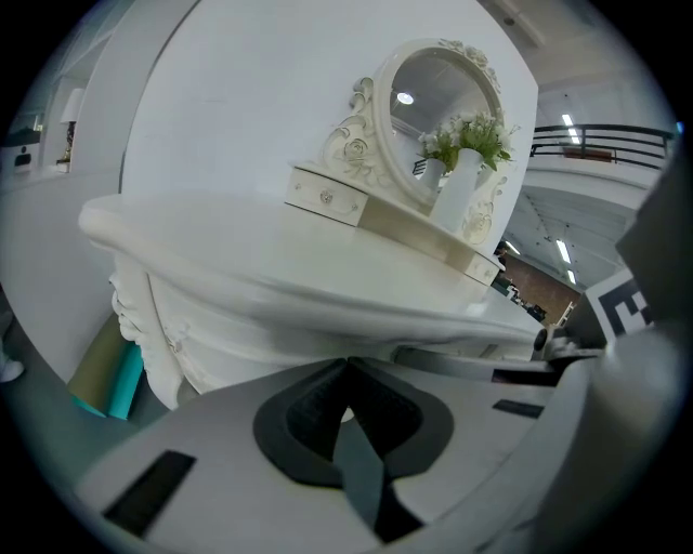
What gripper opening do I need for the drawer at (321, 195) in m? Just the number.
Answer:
0.073
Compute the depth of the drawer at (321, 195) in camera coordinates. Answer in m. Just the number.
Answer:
0.309
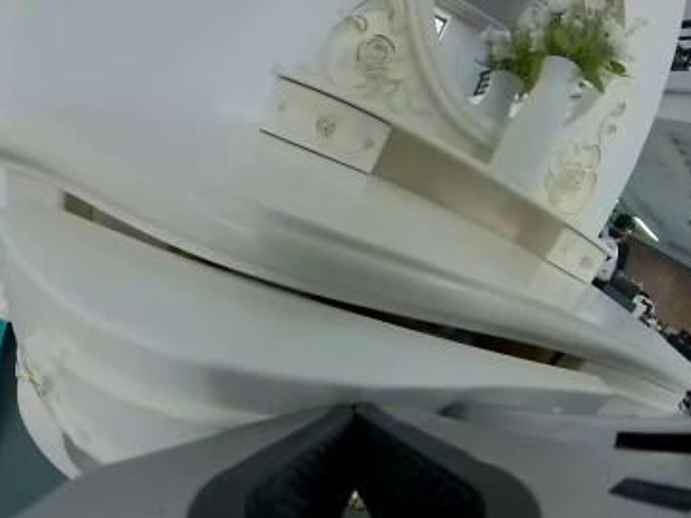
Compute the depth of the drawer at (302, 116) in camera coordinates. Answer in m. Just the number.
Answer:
0.354
